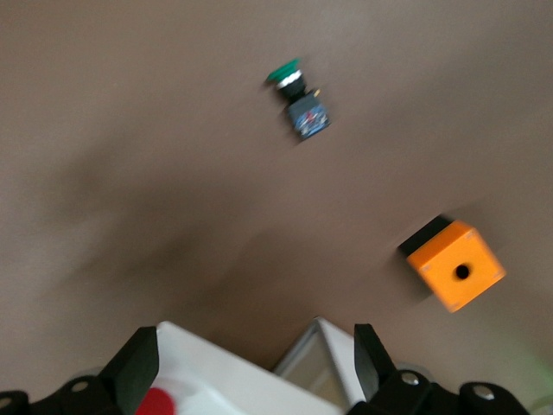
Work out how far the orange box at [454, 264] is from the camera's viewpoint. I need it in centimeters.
approx. 37.5 cm
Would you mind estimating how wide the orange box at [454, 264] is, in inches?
approx. 3.1 in
